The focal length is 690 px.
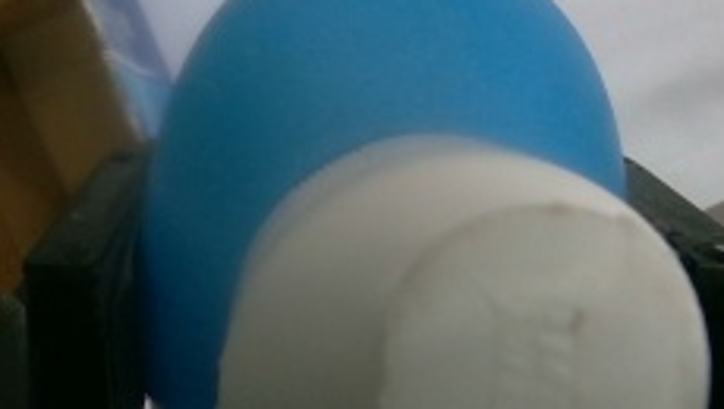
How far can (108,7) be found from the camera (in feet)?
0.957

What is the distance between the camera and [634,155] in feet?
1.622

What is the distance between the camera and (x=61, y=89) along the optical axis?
0.416 m

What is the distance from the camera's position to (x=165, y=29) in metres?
0.420

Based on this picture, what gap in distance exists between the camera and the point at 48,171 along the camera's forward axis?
412 millimetres

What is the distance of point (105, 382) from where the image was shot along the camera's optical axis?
75mm

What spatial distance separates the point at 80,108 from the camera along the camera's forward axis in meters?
0.421

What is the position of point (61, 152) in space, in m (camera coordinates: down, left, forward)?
(-0.033, 0.195, 0.426)

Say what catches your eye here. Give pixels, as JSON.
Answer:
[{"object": "fat blue egg", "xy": [382, 77]}]

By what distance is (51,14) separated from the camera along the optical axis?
15.50 inches

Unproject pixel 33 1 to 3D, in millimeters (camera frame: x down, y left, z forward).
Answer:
(-107, 174, 337)
